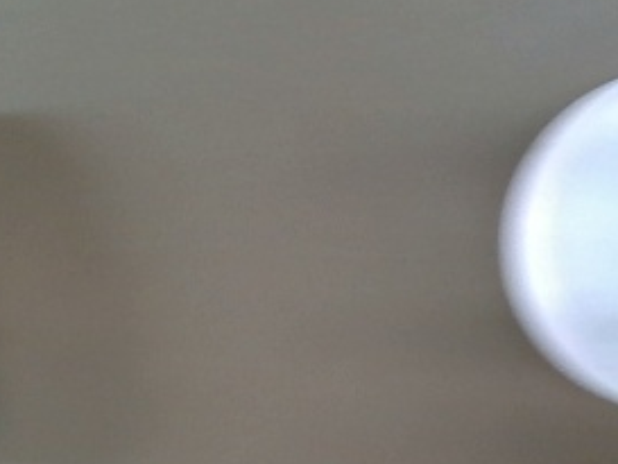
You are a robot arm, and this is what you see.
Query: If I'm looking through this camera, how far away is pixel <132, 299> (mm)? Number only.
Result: 607
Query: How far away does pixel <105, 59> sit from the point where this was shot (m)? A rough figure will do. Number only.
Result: 0.57
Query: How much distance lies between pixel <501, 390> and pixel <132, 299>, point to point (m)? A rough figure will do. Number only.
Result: 0.26
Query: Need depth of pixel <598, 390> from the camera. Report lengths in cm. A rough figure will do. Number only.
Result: 48
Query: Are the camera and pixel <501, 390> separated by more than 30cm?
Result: yes
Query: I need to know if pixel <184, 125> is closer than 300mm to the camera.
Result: no
